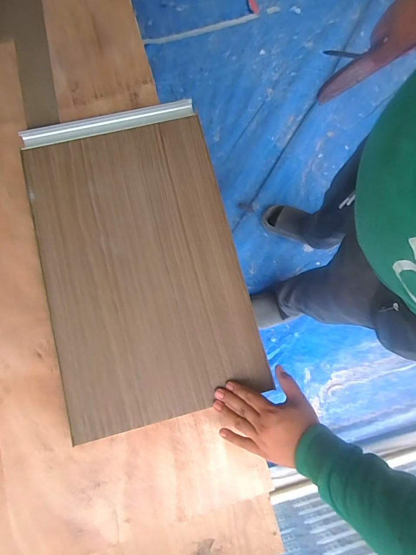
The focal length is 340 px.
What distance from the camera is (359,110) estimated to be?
1353mm

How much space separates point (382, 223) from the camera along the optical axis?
0.972 feet

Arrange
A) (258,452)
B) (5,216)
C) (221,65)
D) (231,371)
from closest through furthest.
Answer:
(258,452)
(231,371)
(5,216)
(221,65)

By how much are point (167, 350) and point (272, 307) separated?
0.65m

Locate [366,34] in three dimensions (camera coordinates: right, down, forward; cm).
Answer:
(64.7, -99.1, 137.8)

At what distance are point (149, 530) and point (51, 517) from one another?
14.9 cm

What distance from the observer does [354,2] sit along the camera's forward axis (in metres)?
1.42

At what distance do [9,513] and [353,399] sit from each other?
40.63 inches

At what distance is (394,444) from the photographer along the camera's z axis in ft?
3.63

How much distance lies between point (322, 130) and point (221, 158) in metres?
0.42

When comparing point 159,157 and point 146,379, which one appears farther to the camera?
point 159,157

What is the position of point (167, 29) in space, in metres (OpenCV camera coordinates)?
(-0.167, -1.018, 1.385)

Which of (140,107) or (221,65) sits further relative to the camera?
(221,65)

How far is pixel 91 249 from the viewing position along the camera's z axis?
1.852 feet

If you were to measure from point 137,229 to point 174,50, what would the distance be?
3.850 feet

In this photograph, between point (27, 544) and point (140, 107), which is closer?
point (27, 544)

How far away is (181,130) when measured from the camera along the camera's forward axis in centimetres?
61.9

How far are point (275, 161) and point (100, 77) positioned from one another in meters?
0.81

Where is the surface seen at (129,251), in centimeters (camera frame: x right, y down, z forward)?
(-13.3, -4.4, 57.2)

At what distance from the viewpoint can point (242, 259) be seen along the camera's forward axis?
1252 mm

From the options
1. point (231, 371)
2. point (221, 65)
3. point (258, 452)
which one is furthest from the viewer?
point (221, 65)

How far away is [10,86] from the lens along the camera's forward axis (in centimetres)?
63.9

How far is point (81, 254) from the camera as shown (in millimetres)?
561
